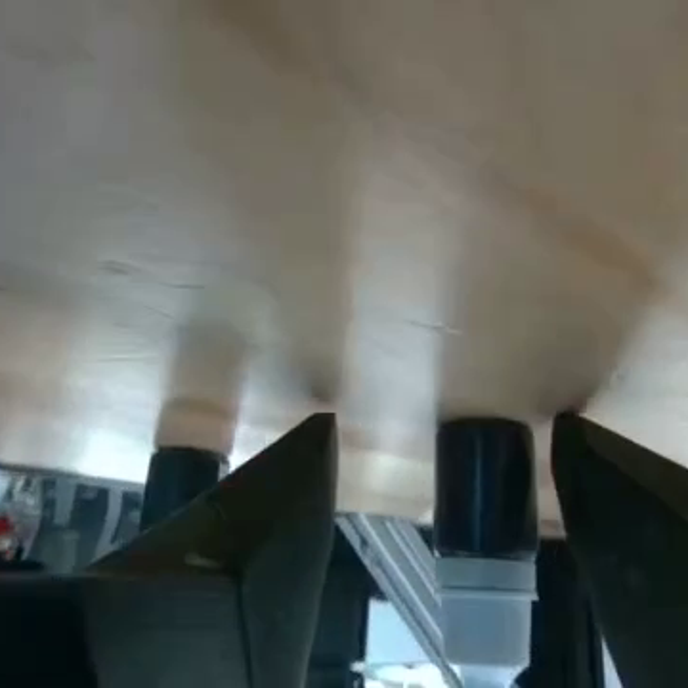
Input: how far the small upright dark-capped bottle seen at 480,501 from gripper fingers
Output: roughly 0.4 in
